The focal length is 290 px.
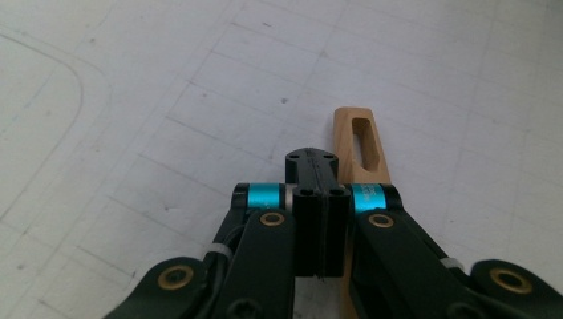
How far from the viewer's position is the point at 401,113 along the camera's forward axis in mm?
125

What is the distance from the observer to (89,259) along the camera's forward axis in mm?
101

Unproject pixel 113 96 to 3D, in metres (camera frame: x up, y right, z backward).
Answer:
(0.028, -0.074, -0.126)

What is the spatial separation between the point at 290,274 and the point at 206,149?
77 millimetres

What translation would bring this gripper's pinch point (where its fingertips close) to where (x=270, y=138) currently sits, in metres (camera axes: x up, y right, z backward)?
(0.016, -0.014, -0.006)

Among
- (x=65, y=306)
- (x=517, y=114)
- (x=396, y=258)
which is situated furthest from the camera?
(x=517, y=114)

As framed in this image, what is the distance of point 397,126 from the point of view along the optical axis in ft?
0.401

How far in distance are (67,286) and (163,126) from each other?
0.066 m

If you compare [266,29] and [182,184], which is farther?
[266,29]

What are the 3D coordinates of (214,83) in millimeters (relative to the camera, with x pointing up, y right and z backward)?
(34, -30, -129)

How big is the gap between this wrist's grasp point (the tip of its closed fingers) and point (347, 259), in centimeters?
4.1

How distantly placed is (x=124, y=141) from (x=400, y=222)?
4.26 inches

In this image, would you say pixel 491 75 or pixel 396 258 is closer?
pixel 396 258

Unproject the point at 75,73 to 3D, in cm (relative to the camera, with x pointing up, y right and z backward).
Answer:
(3.9, -9.4, -13.0)

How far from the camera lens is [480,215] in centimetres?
10.9

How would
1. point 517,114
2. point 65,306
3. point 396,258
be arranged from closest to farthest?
point 396,258 → point 65,306 → point 517,114

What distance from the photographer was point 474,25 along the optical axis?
144mm

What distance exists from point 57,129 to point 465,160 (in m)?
0.170

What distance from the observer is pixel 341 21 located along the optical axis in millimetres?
144

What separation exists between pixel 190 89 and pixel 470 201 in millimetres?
124

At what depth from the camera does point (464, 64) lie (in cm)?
13.5

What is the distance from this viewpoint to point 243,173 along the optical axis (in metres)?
0.114

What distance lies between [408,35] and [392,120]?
5.0 cm

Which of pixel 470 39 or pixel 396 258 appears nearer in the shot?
pixel 396 258

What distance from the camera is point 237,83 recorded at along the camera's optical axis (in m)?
0.129

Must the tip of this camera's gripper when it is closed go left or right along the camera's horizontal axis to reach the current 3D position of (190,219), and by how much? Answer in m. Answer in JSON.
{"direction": "left", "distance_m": 0.043}

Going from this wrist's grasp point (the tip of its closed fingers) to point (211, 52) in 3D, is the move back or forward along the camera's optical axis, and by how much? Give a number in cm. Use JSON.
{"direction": "forward", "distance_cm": 2.2}
